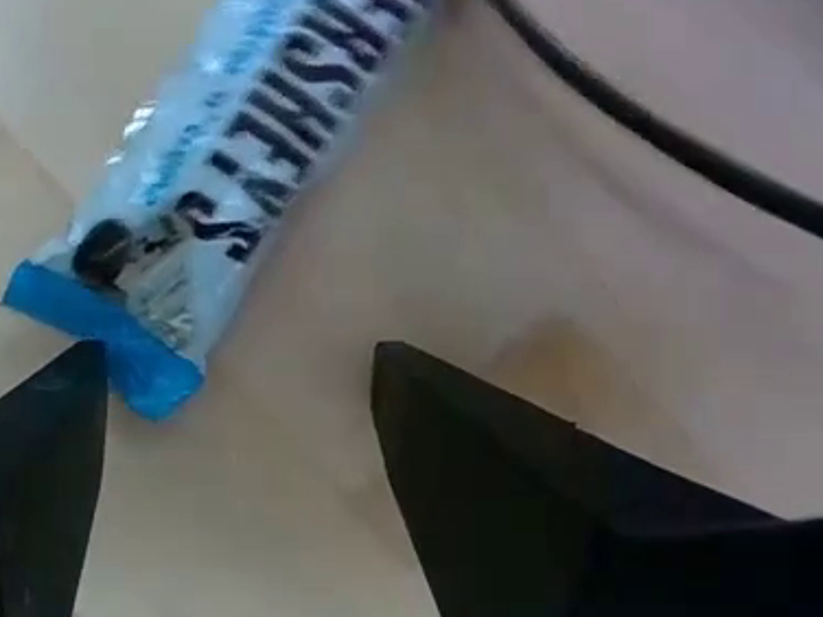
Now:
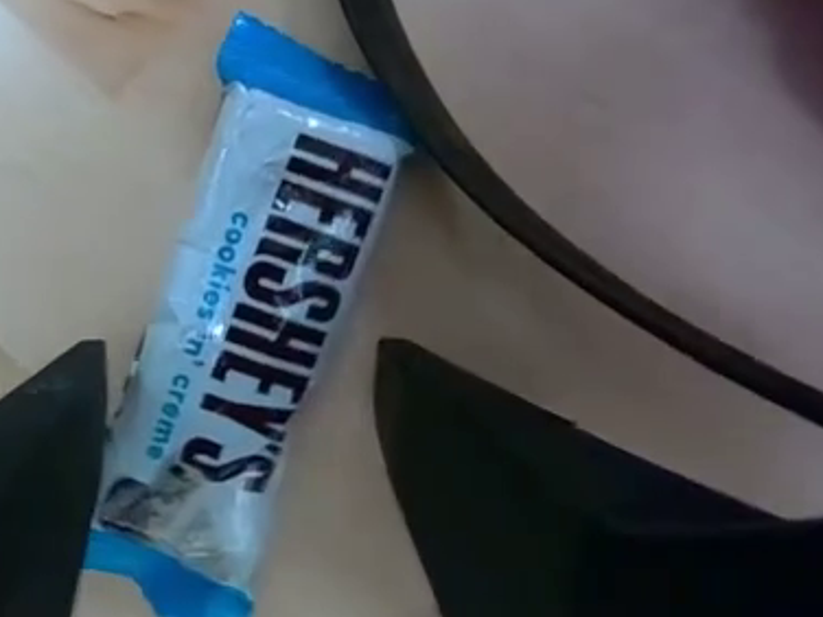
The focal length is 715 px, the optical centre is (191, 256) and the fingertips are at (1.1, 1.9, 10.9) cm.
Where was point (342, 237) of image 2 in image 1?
[383, 30]
